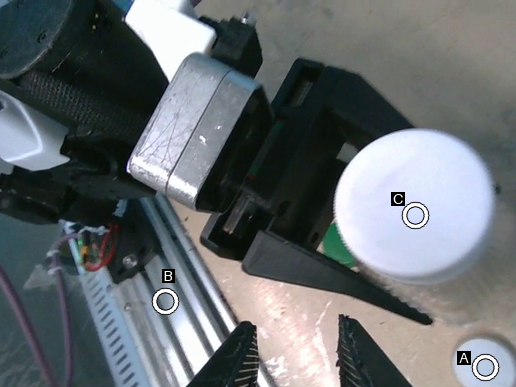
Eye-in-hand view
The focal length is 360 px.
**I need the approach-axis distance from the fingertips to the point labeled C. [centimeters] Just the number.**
1.0

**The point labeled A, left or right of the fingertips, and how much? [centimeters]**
12.6 to the right

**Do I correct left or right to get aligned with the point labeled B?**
left

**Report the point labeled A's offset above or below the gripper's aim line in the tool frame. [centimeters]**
12.6 down

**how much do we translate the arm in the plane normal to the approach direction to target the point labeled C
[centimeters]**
2.9 to the right / 3.2 up

